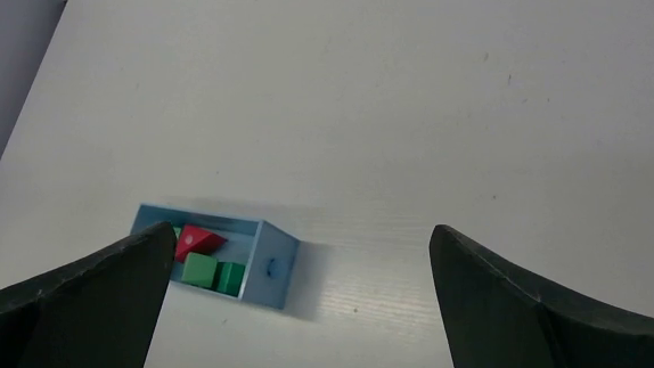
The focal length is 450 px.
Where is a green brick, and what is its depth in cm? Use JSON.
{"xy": [230, 274], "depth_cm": 43.0}
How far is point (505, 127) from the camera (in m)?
0.412
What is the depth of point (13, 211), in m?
0.698
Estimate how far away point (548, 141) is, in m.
0.391
